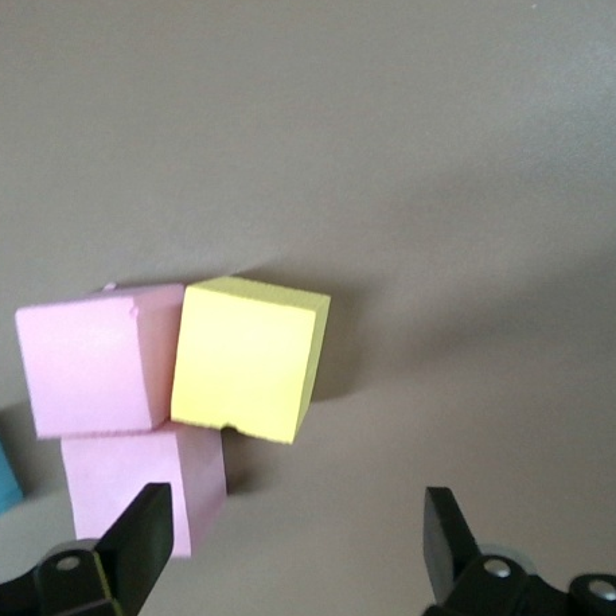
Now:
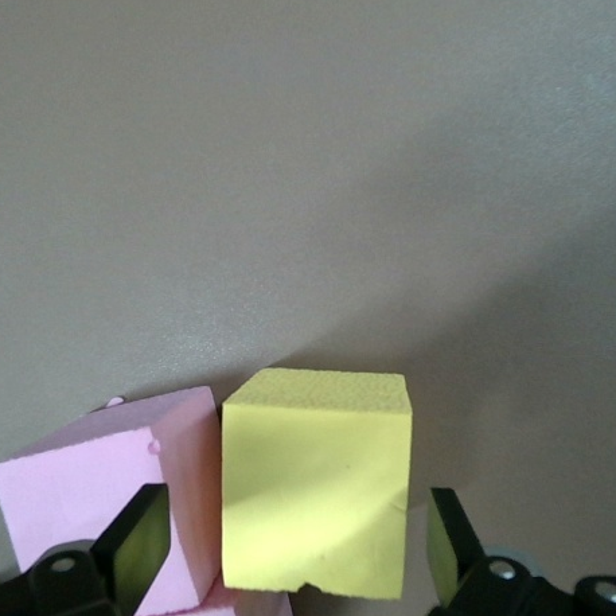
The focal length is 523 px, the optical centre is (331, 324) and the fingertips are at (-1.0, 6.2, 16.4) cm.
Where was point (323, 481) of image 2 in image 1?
[249, 351]
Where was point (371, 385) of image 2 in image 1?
[300, 295]
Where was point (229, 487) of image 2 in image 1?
[182, 347]
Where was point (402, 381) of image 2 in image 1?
[327, 299]
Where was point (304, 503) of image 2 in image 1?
[234, 365]
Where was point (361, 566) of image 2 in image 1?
[267, 414]
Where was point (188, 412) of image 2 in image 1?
[163, 296]
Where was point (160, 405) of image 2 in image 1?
[143, 289]
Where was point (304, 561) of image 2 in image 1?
[228, 406]
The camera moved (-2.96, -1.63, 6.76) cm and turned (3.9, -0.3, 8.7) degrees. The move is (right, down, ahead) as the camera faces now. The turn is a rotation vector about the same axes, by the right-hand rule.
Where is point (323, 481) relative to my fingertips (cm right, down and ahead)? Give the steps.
Match in image 1: (249, 351)
Lens distortion: small
Without the rotation = (249, 351) rotated by (-3.9, 0.3, -8.7) degrees = (259, 399)
Disparity in y = 399 - 481 = -82 px
Pixels from centre = 399 - 324 = 75 px
Depth = (focal length * move down - pixels from centre * move ahead) / disparity = (523 * (-1.63) - 75 * 6.76) / (-82) = (-852.49 - 507) / (-82) = -1359.49 / (-82) = 16.6 cm
Right of the camera = (x - centre x) * depth / focal length = (323 - 331) * 16.6 / 523 = -0.3 cm
Down from the camera = (y - centre y) * depth / focal length = (481 - 324) * 16.6 / 523 = 5.0 cm
Offset = (right, down, depth) - fingertips = (-0.3, 5.0, 16.6) - (-1.0, 6.2, 16.4) = (0.7, -1.2, 0.2) cm
Between the fingers? maybe
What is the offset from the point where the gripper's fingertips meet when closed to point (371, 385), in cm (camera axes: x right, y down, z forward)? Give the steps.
Match in image 1: (300, 295)
Lens distortion: small
Without the rotation = (300, 295) rotated by (-3.9, 0.3, -8.7) degrees = (301, 335)
Disparity in x = 301 - 371 = -70 px
Pixels from centre = 301 - 331 = -30 px
Depth = (focal length * move right - pixels from centre * move ahead) / disparity = (523 * (-2.96) - (-30) * 6.76) / (-70) = (-1548.08 - (-202.8)) / (-70) = -1345.28 / (-70) = 19.2 cm
Right of the camera = (x - centre x) * depth / focal length = (371 - 331) * 19.2 / 523 = 1.5 cm
Down from the camera = (y - centre y) * depth / focal length = (385 - 324) * 19.2 / 523 = 2.2 cm
Offset = (right, down, depth) - fingertips = (1.5, 2.2, 19.2) - (-1.0, 6.2, 16.4) = (2.5, -4.0, 2.8) cm
Between the fingers? no
